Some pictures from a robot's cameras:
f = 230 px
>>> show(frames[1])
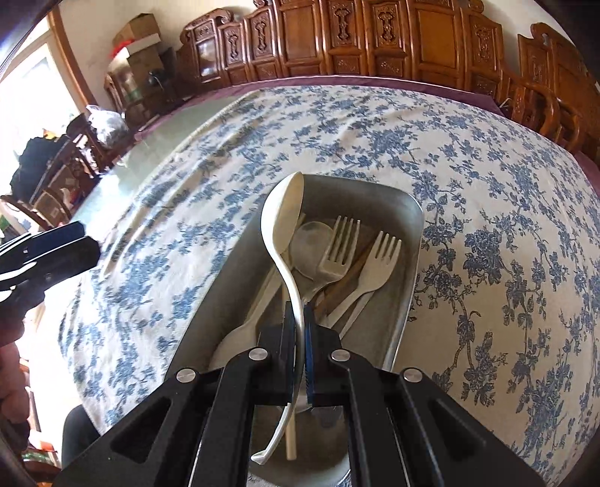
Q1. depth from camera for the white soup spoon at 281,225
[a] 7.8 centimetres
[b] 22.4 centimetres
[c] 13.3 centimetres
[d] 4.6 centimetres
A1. [c] 13.3 centimetres

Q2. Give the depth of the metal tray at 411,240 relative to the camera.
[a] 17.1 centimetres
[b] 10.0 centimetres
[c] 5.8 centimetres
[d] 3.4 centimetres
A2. [a] 17.1 centimetres

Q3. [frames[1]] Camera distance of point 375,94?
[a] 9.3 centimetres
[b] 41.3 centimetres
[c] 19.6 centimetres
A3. [b] 41.3 centimetres

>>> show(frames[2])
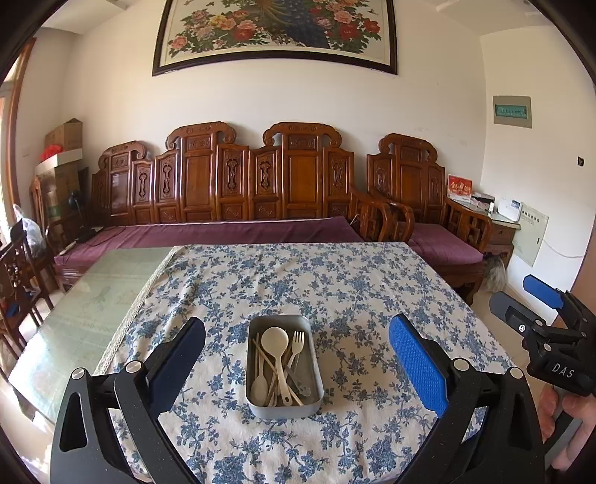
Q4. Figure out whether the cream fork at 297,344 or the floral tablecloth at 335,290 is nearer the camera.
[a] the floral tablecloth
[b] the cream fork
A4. [b] the cream fork

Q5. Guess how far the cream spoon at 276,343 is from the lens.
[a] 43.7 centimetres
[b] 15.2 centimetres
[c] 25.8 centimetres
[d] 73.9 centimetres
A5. [a] 43.7 centimetres

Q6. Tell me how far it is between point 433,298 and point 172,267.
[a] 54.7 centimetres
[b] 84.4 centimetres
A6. [b] 84.4 centimetres

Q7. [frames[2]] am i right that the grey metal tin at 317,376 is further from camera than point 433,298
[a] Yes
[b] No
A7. [b] No

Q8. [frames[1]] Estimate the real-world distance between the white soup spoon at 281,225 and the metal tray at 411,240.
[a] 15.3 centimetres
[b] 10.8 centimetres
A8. [b] 10.8 centimetres

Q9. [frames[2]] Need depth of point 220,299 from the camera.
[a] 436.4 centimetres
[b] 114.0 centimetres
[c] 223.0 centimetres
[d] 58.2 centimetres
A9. [d] 58.2 centimetres

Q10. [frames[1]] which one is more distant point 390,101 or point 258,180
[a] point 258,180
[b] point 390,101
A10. [b] point 390,101

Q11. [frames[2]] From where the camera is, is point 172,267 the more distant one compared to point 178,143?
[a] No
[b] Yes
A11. [a] No

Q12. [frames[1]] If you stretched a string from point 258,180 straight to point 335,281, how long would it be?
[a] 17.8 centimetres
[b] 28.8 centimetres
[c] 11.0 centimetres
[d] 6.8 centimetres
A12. [a] 17.8 centimetres

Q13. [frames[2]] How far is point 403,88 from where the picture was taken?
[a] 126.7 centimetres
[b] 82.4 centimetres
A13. [a] 126.7 centimetres

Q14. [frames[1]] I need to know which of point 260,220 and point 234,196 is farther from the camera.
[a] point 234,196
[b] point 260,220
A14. [a] point 234,196

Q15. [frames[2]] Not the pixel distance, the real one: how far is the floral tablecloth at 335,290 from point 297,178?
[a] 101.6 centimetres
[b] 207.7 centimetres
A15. [a] 101.6 centimetres

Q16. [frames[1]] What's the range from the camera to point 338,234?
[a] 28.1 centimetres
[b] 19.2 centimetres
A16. [b] 19.2 centimetres

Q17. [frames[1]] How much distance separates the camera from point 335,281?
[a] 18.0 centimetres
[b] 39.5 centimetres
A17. [a] 18.0 centimetres

